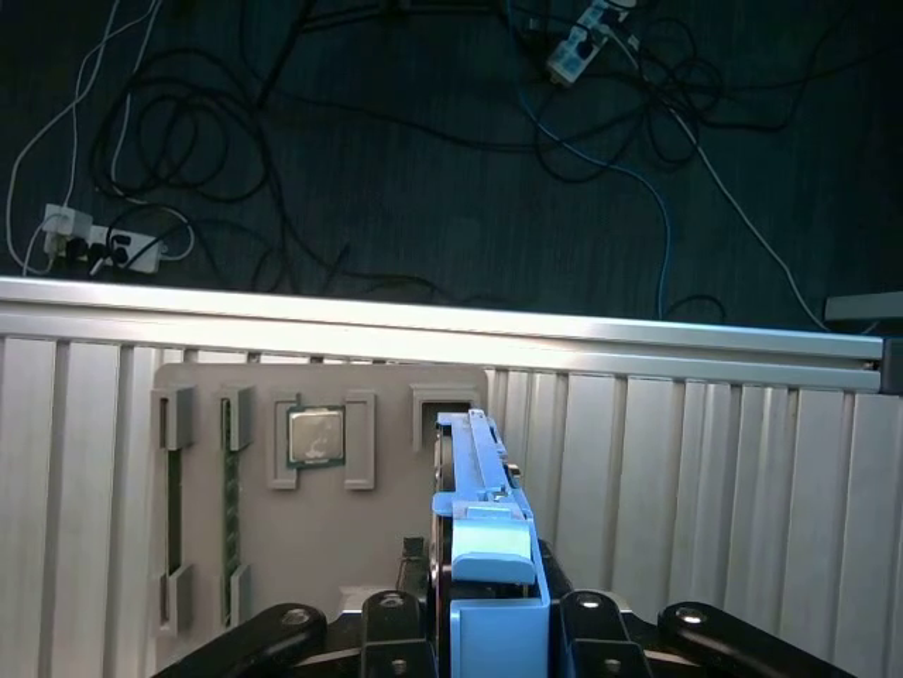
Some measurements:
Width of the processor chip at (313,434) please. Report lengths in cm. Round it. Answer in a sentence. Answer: The real-world width of the processor chip at (313,434) is close to 3 cm.
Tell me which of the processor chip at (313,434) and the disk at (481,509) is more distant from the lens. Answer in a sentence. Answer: Of the processor chip at (313,434) and the disk at (481,509), the more remote from the camera is the processor chip.
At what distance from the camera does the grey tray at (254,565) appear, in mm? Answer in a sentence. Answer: The grey tray at (254,565) sits 349 mm from the camera.
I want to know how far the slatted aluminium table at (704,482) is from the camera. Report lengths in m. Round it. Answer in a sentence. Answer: Relative to the camera, the slatted aluminium table at (704,482) sits at a depth of 0.37 m.
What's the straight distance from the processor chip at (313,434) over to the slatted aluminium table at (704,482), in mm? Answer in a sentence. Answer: The straight-line distance between the processor chip at (313,434) and the slatted aluminium table at (704,482) is 259 mm.
